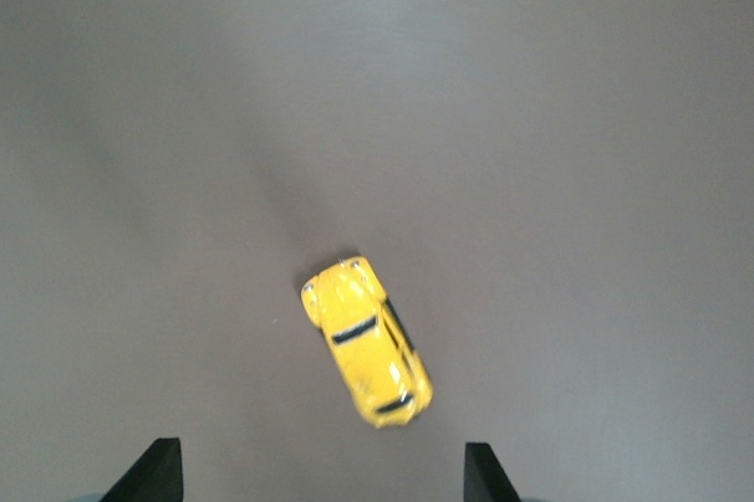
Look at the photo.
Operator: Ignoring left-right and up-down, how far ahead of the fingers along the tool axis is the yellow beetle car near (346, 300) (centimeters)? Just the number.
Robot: 11.2
